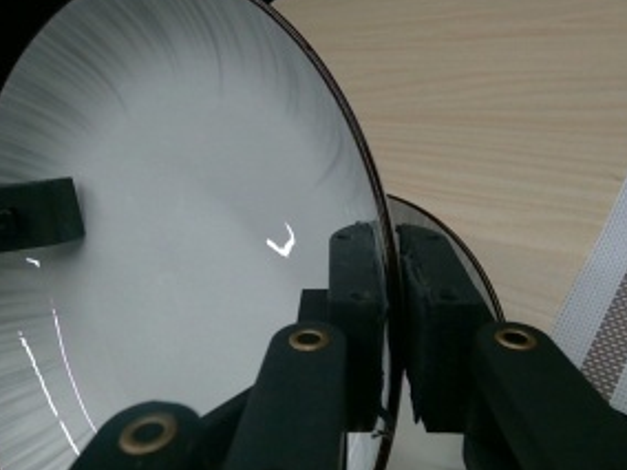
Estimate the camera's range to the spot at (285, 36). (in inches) I'd say 4.1 in.
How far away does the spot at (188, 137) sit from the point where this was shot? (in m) It's about 0.162 m away.
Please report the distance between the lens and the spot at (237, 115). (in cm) Its depth is about 14.0 cm.
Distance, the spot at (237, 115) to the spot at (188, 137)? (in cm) It comes to 2.9 cm.
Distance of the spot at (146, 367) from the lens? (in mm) Somewhere near 177 mm.
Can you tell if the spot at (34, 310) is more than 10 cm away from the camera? yes
